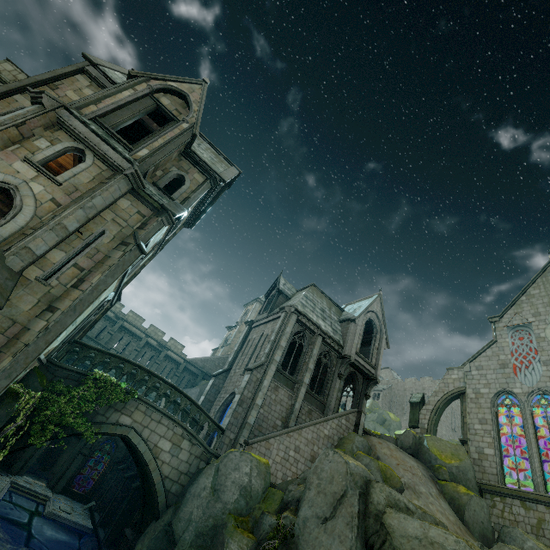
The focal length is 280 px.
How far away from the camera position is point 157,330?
3491cm

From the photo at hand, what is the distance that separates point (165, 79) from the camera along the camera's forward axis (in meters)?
16.0

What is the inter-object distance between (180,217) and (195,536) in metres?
14.5

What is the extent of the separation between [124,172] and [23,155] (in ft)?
11.2

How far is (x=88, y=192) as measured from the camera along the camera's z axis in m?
11.4

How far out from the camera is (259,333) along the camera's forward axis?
88.3ft

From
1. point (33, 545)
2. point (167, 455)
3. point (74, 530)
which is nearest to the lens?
point (167, 455)

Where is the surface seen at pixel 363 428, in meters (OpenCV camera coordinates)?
(6.61, 11.50, 20.62)

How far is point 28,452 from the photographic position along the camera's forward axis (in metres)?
21.8

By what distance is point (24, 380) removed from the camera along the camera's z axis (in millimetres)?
10500

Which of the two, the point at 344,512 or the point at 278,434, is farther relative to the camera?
the point at 278,434

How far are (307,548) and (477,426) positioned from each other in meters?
19.3

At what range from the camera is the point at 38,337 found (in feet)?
29.0

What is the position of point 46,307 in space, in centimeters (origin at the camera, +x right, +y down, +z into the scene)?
(-810, 114, 977)

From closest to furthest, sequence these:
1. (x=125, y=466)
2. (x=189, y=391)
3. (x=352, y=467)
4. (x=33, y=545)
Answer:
(x=352, y=467), (x=33, y=545), (x=125, y=466), (x=189, y=391)

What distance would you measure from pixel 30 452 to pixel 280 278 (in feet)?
86.0

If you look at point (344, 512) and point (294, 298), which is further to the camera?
point (294, 298)

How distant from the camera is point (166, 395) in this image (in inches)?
661

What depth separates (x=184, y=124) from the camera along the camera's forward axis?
51.7 feet

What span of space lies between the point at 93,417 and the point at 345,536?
1109 cm

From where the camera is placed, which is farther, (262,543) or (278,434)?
(278,434)

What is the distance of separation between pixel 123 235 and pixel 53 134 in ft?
16.1

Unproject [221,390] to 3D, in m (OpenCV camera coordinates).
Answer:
(-4.88, 10.49, 24.97)
